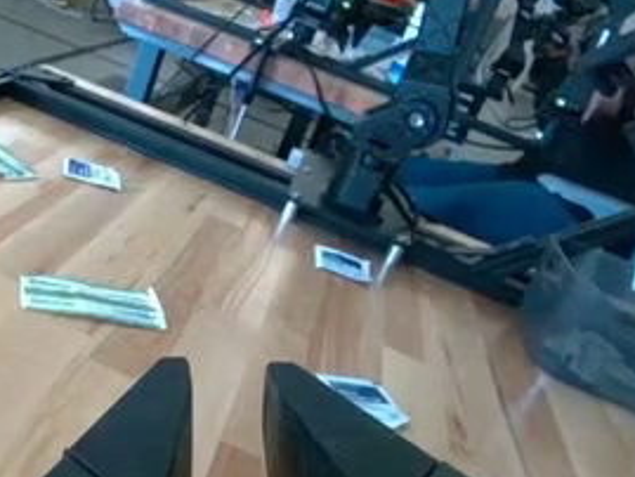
Operator: What depth would a depth sensor at the camera report for the surface at [367, 185]?
Robot: 0.761m
Operator: The surface at [187, 345] is how far from the surface at [367, 185]?
Robot: 0.345m
Operator: Work out how far the surface at [213, 31] is from the camera's viewpoint.
Robot: 1.176m
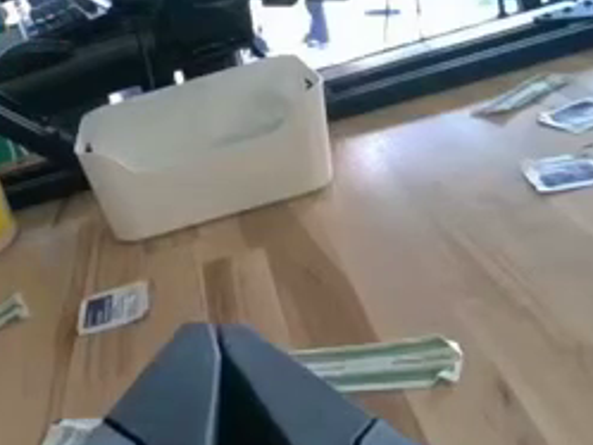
Operator: What depth would a depth sensor at the camera report for the surface at [544, 270]?
Robot: 0.453m
Operator: The surface at [75, 222] is how far from the surface at [453, 77]?
Robot: 0.376m
Operator: Work out how far the surface at [384, 320] is from the camera's viewpoint.
Robot: 0.439m
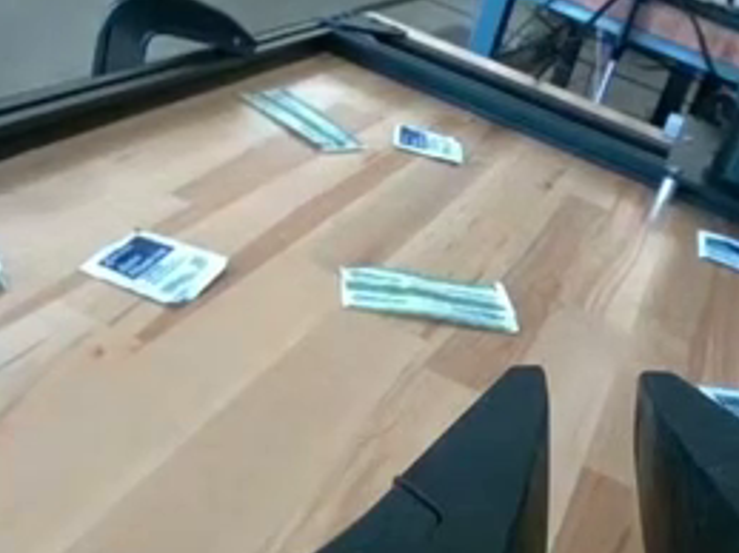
Operator: What depth would a depth sensor at the camera report for the surface at [358, 183]?
Robot: 0.583m
Operator: The surface at [697, 357] is how far from the surface at [443, 146]?
Robot: 0.269m
Operator: Work out how far the surface at [423, 109] is from the camera's viewpoint.
Robot: 0.757m
